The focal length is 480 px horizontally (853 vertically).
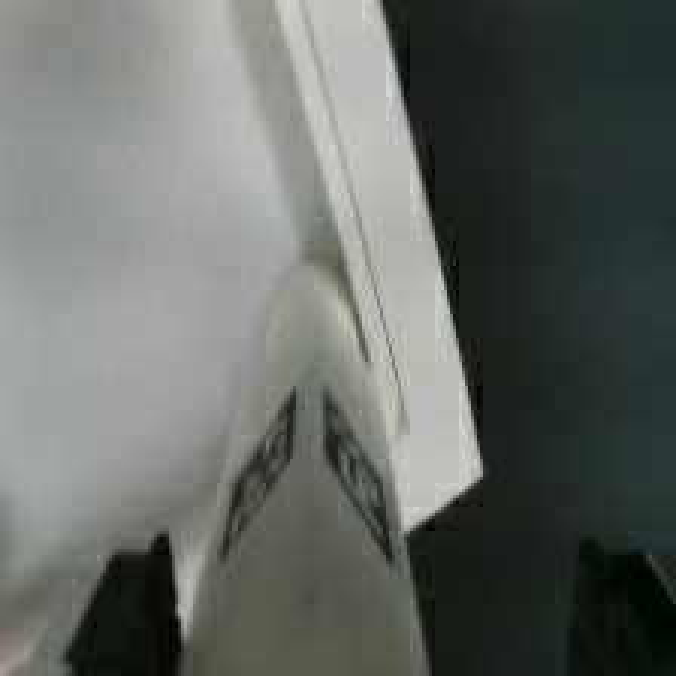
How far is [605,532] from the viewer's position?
0.212 m

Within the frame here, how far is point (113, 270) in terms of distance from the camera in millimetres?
176

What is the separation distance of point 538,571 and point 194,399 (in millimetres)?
155

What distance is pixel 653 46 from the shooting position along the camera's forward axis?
178 millimetres

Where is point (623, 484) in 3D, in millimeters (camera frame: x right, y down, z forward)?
(122, 37, 209)

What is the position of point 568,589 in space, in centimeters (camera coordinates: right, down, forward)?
(10.2, 6.5, 21.6)

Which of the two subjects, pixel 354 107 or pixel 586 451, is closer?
pixel 354 107

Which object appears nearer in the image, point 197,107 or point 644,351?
point 197,107

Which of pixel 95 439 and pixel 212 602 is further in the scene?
pixel 95 439

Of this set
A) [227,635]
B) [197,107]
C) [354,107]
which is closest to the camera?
[227,635]

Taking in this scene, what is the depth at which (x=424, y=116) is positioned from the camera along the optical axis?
0.579 feet

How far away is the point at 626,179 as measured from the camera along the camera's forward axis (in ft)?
0.610

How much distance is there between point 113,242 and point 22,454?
0.061m

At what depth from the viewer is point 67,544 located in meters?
0.192

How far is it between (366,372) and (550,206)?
0.292ft

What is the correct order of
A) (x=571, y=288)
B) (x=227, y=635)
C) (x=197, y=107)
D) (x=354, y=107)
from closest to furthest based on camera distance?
(x=227, y=635) < (x=354, y=107) < (x=197, y=107) < (x=571, y=288)

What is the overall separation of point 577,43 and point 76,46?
17.7 cm

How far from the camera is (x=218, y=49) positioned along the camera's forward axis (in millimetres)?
166

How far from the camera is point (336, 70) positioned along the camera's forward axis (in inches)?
5.69

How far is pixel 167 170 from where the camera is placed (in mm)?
171

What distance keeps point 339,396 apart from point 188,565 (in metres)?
0.093

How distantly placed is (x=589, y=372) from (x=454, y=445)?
7.2 cm

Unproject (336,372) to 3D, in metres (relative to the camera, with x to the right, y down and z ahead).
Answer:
(-0.002, 0.006, 0.120)
